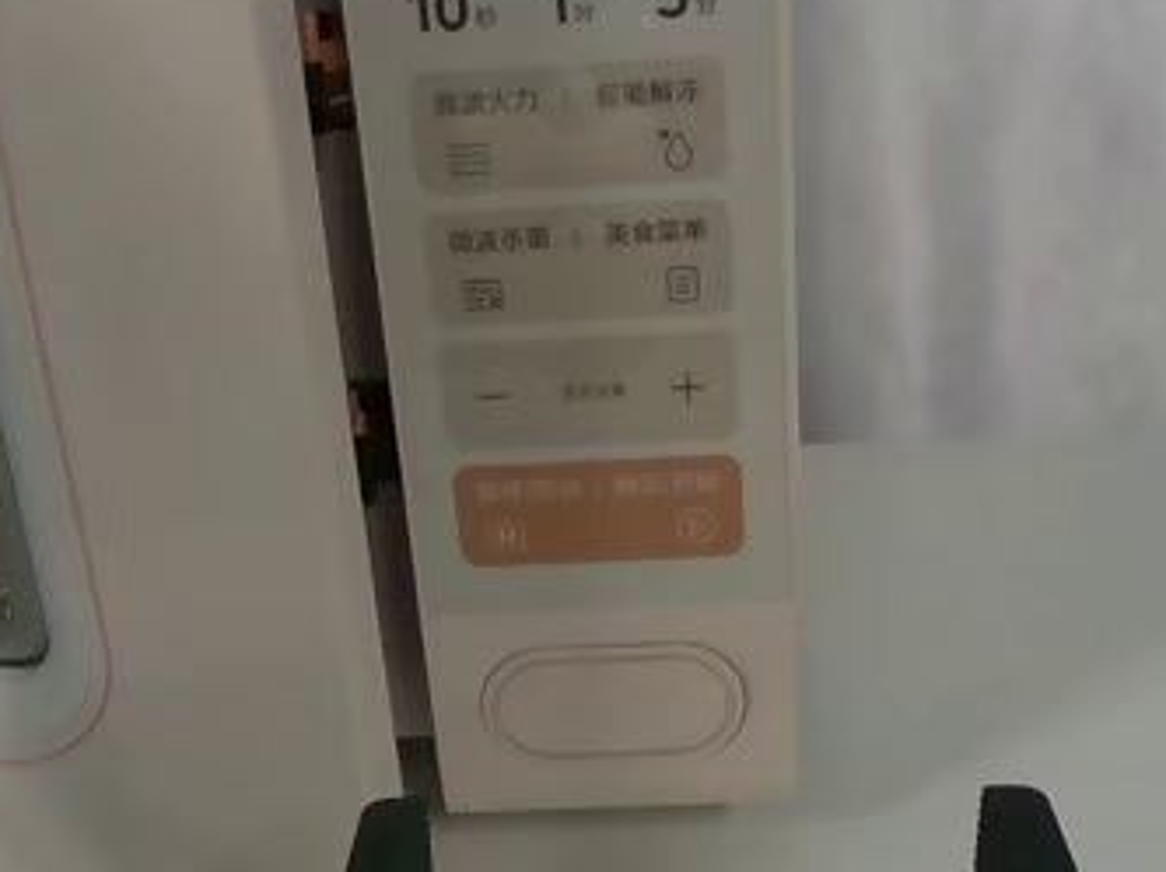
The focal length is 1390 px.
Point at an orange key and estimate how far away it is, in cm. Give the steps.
Location: (604, 520)
Edge pixels: (458, 518), (741, 505)
Apparent span = sqrt((741 - 458)^2 + (518 - 505)^2) = 283 px
True span ≈ 5.8 cm
Depth = focal length * true span / apparent span = 1390 * 5.8 / 283 = 28.5 cm
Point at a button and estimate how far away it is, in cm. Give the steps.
Location: (621, 695)
Edge pixels: (485, 706), (747, 695)
Apparent span = sqrt((747 - 485)^2 + (706 - 695)^2) = 262 px
True span ≈ 5.7 cm
Depth = focal length * true span / apparent span = 1390 * 5.7 / 262 = 30.2 cm
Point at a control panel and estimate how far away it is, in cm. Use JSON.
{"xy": [568, 232], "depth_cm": 26.4}
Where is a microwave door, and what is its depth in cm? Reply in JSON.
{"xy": [120, 54], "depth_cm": 21.9}
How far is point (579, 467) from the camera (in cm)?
28.1
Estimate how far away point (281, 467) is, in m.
0.246
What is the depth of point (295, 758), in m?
0.271
